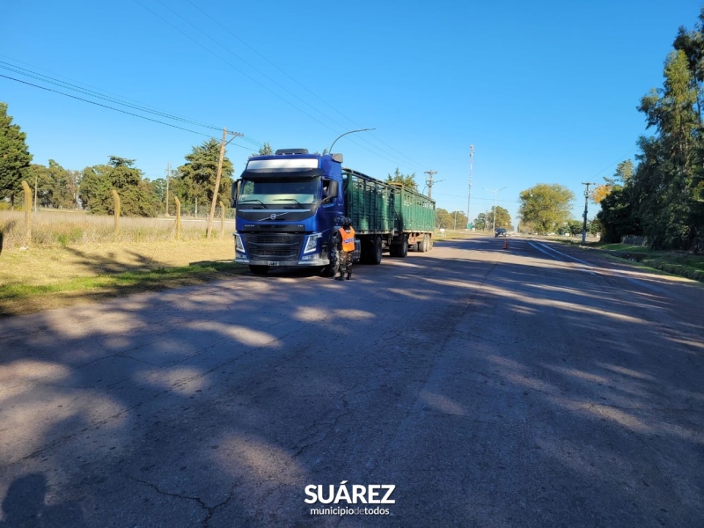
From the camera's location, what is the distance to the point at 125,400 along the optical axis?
427 centimetres

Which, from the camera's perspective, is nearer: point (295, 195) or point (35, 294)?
point (35, 294)

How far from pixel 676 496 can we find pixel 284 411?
112 inches

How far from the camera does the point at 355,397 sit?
446 centimetres

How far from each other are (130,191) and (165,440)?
197 ft

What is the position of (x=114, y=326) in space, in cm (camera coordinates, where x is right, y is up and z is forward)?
(-355, -93, 716)

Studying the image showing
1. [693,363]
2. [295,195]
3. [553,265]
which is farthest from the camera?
[553,265]

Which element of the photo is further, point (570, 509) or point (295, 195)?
point (295, 195)

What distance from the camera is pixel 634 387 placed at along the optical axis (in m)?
5.06

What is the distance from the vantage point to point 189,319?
7754 millimetres

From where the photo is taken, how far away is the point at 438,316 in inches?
337

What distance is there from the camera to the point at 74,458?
10.7ft

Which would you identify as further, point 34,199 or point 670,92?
point 34,199

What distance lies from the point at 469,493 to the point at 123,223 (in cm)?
2482

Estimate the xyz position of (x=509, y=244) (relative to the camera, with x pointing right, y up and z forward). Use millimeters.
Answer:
(17239, 2173, 52500)

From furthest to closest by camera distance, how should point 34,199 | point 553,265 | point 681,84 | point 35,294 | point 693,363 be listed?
1. point 34,199
2. point 681,84
3. point 553,265
4. point 35,294
5. point 693,363

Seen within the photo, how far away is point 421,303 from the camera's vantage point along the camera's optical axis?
9.97 metres

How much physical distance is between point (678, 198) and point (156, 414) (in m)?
42.8

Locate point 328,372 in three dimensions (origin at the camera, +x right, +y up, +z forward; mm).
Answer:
(-252, -1175, 5172)

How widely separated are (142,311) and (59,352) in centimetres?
254

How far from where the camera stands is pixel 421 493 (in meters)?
2.93

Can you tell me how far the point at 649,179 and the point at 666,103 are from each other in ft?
21.4

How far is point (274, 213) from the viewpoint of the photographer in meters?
13.1
